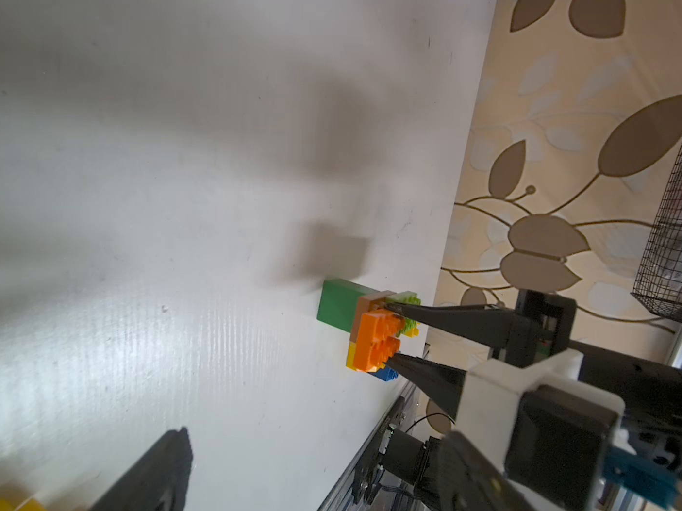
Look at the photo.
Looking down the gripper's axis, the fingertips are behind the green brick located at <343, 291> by 16.0 centimeters.
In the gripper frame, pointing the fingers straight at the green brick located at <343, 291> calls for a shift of 2.3 centimeters to the right and 4.9 centimeters down.
